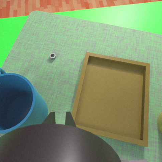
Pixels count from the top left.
Quick one: is the nut leftward of the tool tip?
Answer:
Yes.
Quick one: is the tray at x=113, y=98 leftward of the tool tip?
Answer:
No.
Quick one: is the mug leftward of the tool tip?
Answer:
Yes.
I need the approach-axis distance from the fingertips to the mug. Answer in millimeters.
Answer:
110 millimeters.
How far away along the pointing direction is the nut from the gripper fingertips, in millimeters?
Answer:
190 millimeters.
How much up or down, in gripper terms, separates the jaws' aim from the nut, in millimeters?
Answer:
Up: 33 millimeters.
